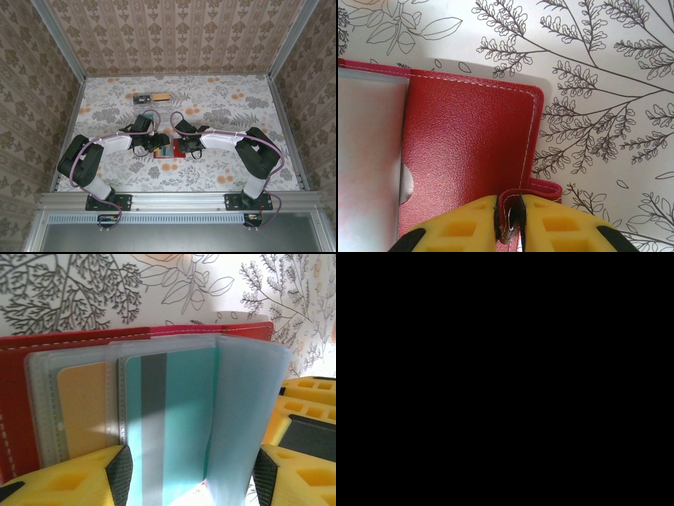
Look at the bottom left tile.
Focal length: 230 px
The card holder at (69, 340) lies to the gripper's left.
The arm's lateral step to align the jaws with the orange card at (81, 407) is 0.039 m to the left.
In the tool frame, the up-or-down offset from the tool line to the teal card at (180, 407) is 0.012 m up.
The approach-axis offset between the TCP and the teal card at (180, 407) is 0.018 m.
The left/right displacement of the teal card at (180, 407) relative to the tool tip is 0.005 m to the left.
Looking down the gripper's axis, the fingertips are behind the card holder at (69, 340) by 0.006 m.
